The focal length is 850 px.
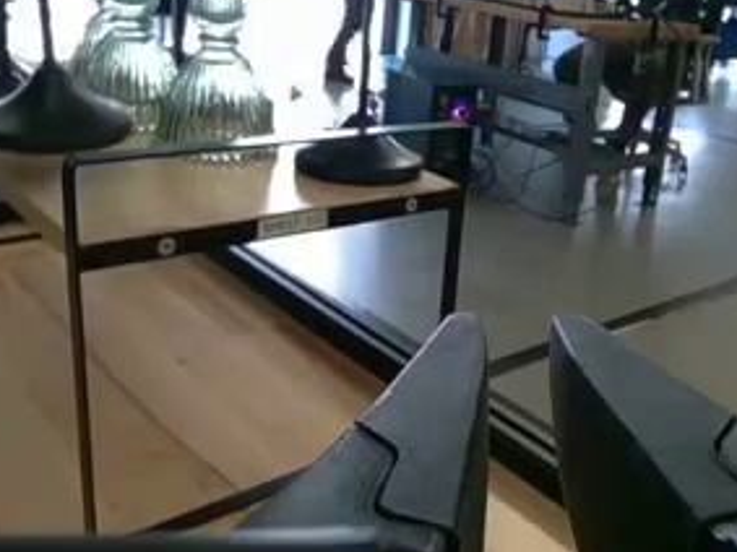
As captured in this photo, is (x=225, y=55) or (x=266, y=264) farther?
(x=266, y=264)

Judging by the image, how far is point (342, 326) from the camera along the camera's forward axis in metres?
0.574

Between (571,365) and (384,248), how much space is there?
9.416ft

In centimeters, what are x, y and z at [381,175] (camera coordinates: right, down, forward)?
(0.7, -5.1, 42.8)

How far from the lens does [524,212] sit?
367.7 centimetres

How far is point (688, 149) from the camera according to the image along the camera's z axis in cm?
477.9

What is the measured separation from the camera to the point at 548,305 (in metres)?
2.774

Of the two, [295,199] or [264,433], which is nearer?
[295,199]

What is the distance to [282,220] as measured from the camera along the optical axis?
381 millimetres

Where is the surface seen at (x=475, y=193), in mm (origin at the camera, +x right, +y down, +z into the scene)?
(492, -378, 3839)

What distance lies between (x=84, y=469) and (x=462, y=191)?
0.221 meters

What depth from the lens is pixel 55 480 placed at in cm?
43.5

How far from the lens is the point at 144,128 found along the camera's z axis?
1.602ft

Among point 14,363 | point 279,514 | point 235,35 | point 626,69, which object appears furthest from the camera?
point 626,69

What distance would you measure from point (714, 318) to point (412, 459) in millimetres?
2918

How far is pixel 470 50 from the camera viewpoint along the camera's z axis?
406.7cm

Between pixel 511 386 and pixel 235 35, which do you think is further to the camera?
pixel 511 386

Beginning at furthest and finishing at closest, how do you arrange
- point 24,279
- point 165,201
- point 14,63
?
point 24,279 > point 14,63 > point 165,201

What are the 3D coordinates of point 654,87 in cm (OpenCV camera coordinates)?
(128.4, -84.6, 364.7)

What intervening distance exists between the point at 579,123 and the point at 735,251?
0.829 metres

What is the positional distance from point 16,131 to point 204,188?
113 millimetres

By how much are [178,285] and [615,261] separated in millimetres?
2757

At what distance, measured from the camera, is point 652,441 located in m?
0.072
